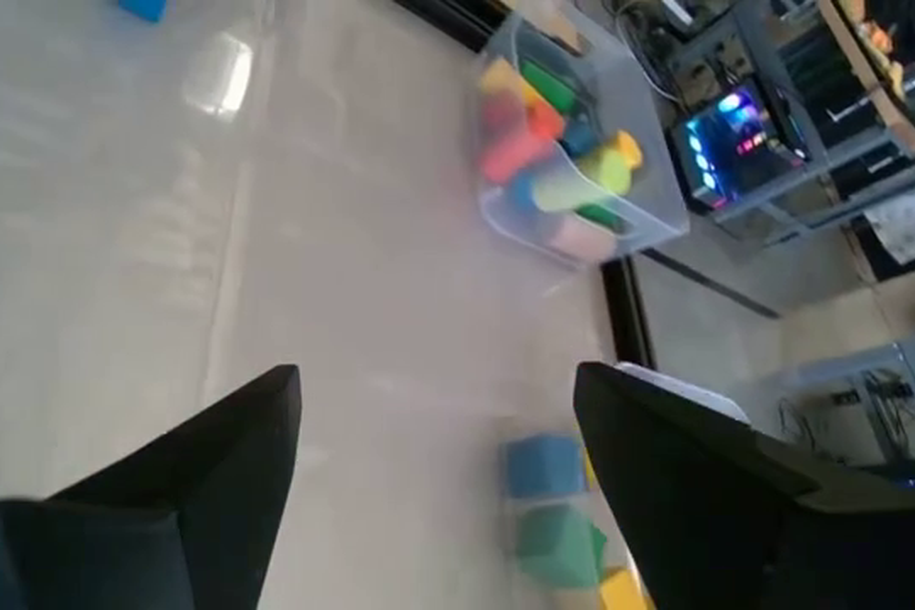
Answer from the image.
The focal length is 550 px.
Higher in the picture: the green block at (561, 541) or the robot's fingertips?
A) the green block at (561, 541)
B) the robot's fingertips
B)
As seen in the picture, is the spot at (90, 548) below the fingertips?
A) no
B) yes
B)
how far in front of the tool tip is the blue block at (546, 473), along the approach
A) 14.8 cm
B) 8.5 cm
A)
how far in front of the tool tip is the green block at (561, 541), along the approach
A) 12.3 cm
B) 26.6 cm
A)
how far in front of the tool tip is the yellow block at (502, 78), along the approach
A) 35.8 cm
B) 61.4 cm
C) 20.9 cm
A)
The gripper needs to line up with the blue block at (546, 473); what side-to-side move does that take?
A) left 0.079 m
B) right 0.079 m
B)
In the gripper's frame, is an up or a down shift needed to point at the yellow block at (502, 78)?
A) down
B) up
B)
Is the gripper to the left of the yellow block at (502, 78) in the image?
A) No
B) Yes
B)
